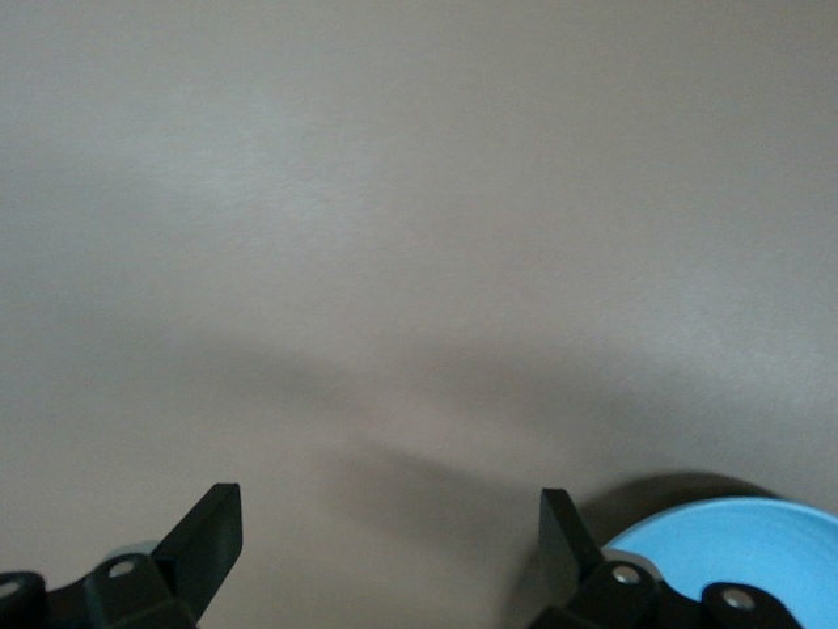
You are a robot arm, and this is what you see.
Is the gripper going to be short of the blue plate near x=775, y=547 even after moving 6 cm in the direction it points? Reply YES or NO. YES
left or right of the gripper, the blue plate? right
by how far is the blue plate above or below the gripper axis in the wrist cam image
[cm] Leave out the unit. Use signs: + is up. -6.1
